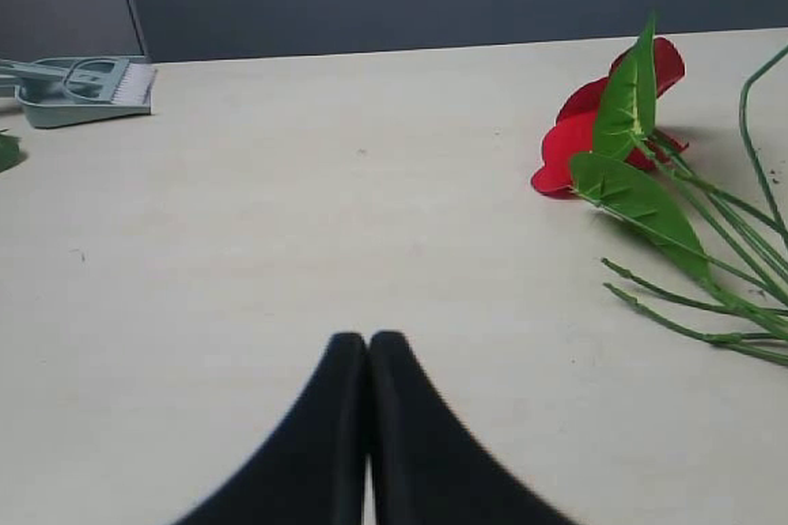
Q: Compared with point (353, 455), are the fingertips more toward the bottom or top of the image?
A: The fingertips are closer to the top edge than point (353, 455).
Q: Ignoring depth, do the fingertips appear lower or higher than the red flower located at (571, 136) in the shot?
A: The fingertips are lower in the shot.
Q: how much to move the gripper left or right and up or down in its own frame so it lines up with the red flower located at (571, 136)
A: Go 137 millimeters to the right and 40 millimeters down.
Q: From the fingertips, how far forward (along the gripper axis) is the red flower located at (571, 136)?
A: Looks like 326 millimeters.
